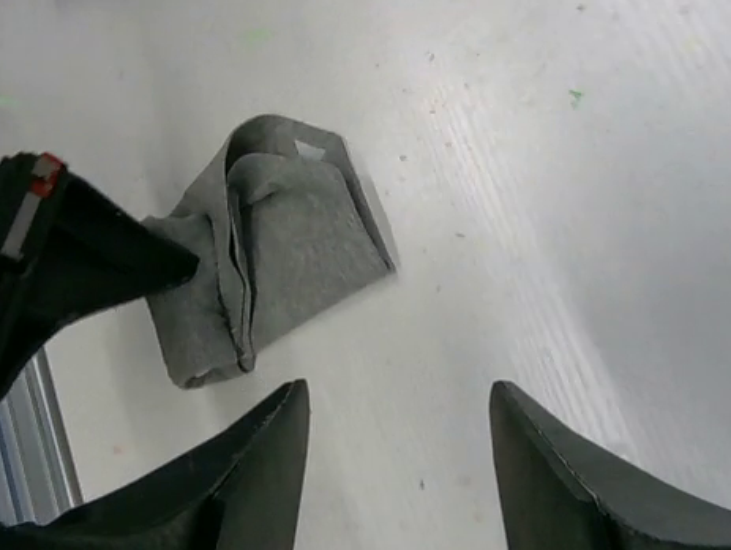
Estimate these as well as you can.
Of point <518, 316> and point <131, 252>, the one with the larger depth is point <131, 252>.
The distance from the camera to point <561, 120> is 23.1 cm.
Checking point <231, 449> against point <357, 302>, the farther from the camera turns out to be point <357, 302>.
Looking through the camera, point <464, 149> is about 25.4 cm away.
